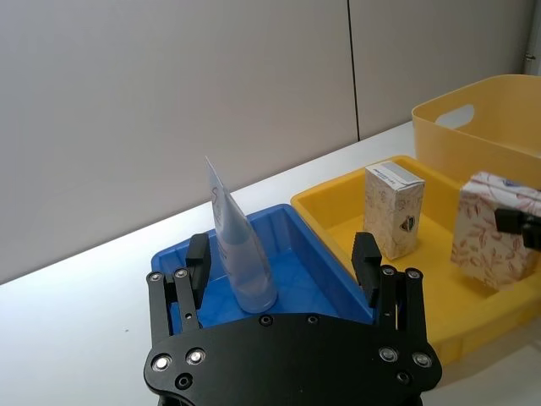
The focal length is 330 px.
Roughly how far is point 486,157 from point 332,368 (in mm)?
354

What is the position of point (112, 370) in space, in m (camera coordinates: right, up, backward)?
(-0.160, -0.169, -0.334)

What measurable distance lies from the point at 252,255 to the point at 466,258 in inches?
8.16

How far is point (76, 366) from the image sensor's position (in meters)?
0.34

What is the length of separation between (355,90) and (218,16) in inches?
11.73

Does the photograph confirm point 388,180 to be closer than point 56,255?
Yes

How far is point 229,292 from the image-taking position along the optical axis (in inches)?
15.73

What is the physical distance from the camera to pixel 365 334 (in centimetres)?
11.5

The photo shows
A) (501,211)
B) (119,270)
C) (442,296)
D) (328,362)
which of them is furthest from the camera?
(119,270)

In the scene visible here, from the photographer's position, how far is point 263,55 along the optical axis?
52.4cm

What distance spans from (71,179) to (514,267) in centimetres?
52.9

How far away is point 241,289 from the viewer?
335 mm

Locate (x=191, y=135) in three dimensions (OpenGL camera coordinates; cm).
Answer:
(-12.3, 10.7, -52.2)

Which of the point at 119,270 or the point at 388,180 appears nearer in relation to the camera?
the point at 388,180

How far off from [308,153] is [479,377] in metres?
0.46

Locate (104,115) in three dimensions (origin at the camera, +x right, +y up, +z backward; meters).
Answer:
(-0.225, 0.120, -0.449)

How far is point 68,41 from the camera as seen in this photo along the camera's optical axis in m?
0.40

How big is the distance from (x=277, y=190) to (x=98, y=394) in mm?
375

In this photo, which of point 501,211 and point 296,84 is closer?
point 501,211

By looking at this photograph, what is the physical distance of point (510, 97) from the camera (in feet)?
1.68

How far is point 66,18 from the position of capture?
385 millimetres

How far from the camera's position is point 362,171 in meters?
0.45

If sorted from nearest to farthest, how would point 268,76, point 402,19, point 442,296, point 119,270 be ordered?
1. point 442,296
2. point 119,270
3. point 268,76
4. point 402,19
